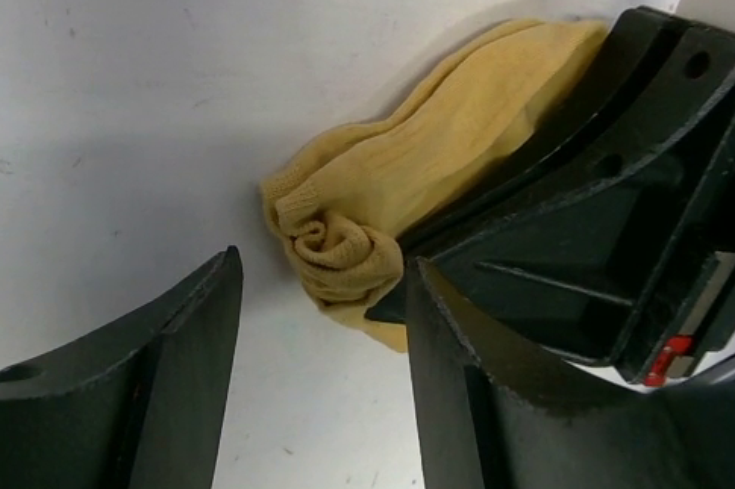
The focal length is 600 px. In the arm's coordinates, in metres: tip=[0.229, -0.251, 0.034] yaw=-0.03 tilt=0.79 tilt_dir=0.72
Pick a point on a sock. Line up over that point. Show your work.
Sock: pixel (379, 202)
Going straight down, the gripper lands at: (289, 244)
Offset right in the image ≈ 0.027 m
Offset up in the image ≈ 0.008 m
Image right, in the arm's axes = (cos(yaw), sin(yaw)) = (cos(-0.03), sin(-0.03)) = (1.000, -0.030)
Image up, in the arm's axes = (-sin(yaw), cos(yaw)) = (0.030, 1.000)
Move = offset right × image right + offset up × image up = 0.027 × (1.000, -0.030) + 0.008 × (0.030, 1.000) = (0.027, 0.007) m
Goal = tip + move = (0.229, -0.251) + (0.027, 0.007) = (0.256, -0.244) m
Length of the move = √(0.027² + 0.007²) = 0.028 m
Already lined up (within 0.02 m)? 0.028 ≥ 0.02, so no
